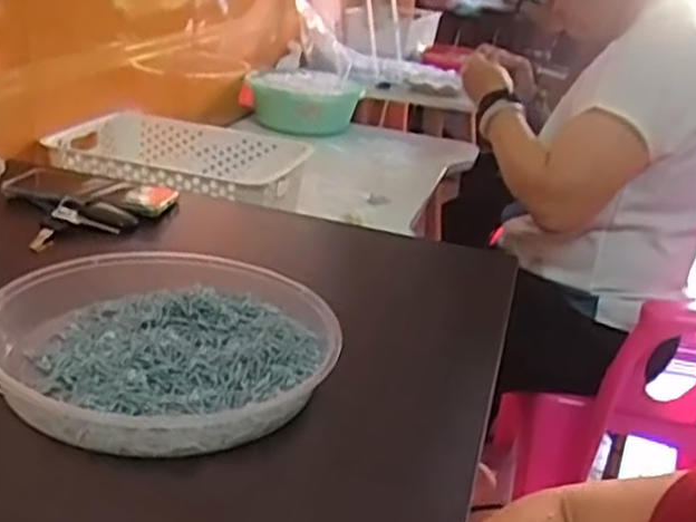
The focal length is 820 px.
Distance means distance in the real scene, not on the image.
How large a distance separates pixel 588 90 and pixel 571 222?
197mm

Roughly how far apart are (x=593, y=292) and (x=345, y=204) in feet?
1.312

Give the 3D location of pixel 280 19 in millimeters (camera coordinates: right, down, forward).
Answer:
(-159, -567, 1920)

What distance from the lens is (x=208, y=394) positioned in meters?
0.528

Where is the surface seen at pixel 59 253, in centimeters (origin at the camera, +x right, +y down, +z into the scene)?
(-25.5, -0.6, 72.4)

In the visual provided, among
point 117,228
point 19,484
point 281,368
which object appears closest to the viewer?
point 19,484

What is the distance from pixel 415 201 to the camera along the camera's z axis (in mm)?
1378

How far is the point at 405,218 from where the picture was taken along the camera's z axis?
1299 mm

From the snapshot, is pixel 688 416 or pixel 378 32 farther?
pixel 378 32

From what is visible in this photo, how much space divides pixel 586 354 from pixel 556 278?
0.130 m

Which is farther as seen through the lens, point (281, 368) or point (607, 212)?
point (607, 212)

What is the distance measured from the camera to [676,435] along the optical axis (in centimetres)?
123.4

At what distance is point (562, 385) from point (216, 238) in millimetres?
624

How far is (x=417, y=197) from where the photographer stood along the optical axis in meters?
1.389

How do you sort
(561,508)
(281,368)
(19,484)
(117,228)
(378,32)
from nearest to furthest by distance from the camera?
(561,508) < (19,484) < (281,368) < (117,228) < (378,32)

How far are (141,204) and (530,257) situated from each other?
66.1 centimetres

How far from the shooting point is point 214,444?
0.482 m

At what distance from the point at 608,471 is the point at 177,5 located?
56.29 inches

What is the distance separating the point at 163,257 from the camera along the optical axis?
0.650 metres

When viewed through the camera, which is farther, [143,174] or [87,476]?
[143,174]

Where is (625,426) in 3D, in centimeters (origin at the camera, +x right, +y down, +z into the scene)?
(42.2, 25.2, 124.3)

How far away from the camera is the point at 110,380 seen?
526 millimetres

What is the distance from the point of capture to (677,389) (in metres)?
1.452
